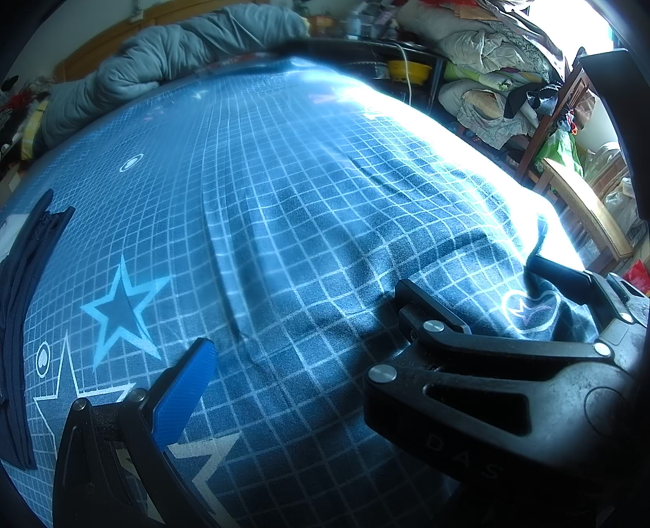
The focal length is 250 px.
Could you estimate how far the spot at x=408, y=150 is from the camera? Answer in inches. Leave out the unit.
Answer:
8.5
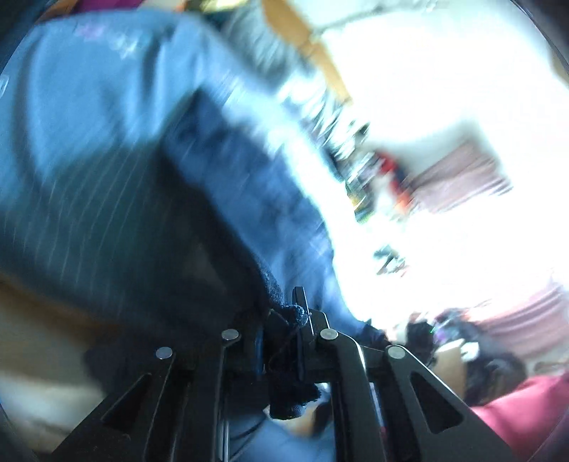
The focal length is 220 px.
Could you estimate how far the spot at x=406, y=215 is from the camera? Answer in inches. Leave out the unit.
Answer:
76.5
